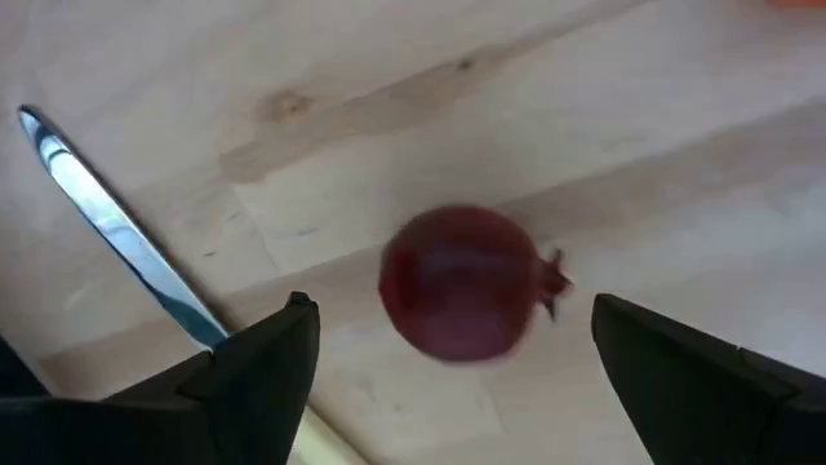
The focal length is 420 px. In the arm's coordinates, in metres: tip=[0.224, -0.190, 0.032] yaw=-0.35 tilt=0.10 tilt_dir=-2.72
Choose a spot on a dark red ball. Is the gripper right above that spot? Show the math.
Dark red ball: at (460, 300)
Spot straight below the gripper: (454, 295)
Error right in the image ≈ 0.002 m
Error up in the image ≈ -0.002 m
Image right, in the arm's axes = (cos(yaw), sin(yaw)) = (cos(-0.35), sin(-0.35)) = (0.939, -0.343)
Image up, in the arm's axes = (-sin(yaw), cos(yaw)) = (0.343, 0.939)
Move = error right · image right + error up · image up = 0.002 · (0.939, -0.343) + (-0.002) · (0.343, 0.939) = (0.001, -0.003) m
New position = tip + move = (0.224, -0.190) + (0.001, -0.003) = (0.225, -0.193) m
Length of the move = √(0.001² + (-0.003)²) = 0.003 m
Lined up (within 0.02 m)? 0.003 < 0.02, so yes
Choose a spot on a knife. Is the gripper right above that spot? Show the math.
Knife: at (116, 233)
Spot straight below the gripper: (454, 295)
Error right in the image ≈ -0.129 m
Error up in the image ≈ -0.001 m
Image right, in the arm's axes = (cos(yaw), sin(yaw)) = (cos(-0.35), sin(-0.35)) = (0.939, -0.343)
Image up, in the arm's axes = (-sin(yaw), cos(yaw)) = (0.343, 0.939)
Move = error right · image right + error up · image up = -0.129 · (0.939, -0.343) + (-0.001) · (0.343, 0.939) = (-0.121, 0.043) m
New position = tip + move = (0.224, -0.190) + (-0.121, 0.043) = (0.103, -0.147) m
Length of the move = √((-0.121)² + 0.043²) = 0.128 m
Lined up (within 0.02 m)? 0.128 ≥ 0.02, so no
